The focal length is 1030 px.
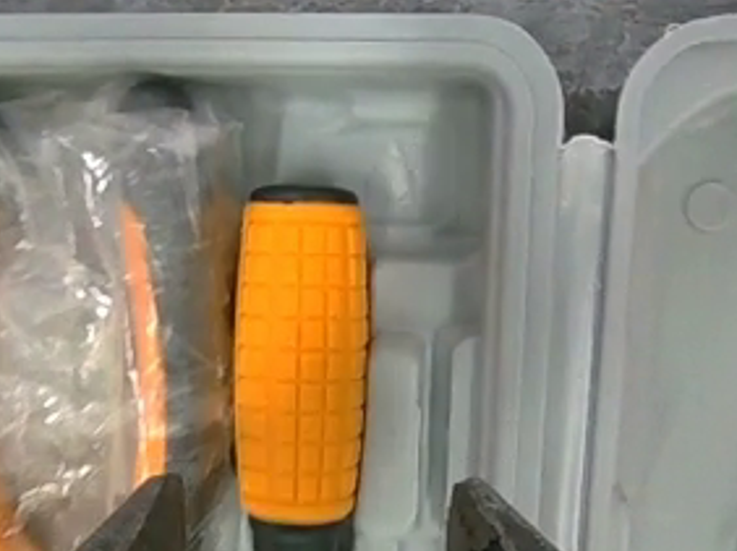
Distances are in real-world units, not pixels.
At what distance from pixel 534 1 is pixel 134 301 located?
0.279 feet

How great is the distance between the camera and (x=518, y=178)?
0.161 m

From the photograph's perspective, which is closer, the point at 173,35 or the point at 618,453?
the point at 173,35

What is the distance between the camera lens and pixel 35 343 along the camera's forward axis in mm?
170

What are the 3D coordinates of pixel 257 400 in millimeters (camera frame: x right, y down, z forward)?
(-18, 21, 166)

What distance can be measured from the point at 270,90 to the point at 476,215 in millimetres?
42

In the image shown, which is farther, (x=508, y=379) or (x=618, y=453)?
(x=618, y=453)

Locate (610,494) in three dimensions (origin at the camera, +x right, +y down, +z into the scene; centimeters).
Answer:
(4.0, 3.7, 17.0)

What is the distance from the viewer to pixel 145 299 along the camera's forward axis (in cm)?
16.4

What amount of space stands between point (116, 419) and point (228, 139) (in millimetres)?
49

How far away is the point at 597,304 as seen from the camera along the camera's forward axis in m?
0.166

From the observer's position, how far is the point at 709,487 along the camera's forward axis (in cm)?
18.8

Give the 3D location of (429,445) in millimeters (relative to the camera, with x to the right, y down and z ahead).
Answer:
(10, 29, 173)

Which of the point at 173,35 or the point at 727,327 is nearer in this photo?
the point at 173,35

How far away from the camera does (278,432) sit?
0.165 m

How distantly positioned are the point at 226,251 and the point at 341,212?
0.78 inches

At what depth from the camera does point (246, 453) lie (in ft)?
0.552

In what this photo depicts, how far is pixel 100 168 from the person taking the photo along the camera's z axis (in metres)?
0.166

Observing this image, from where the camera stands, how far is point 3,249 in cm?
16.8

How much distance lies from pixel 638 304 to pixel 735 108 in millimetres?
37

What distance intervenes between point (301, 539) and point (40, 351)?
0.177 ft
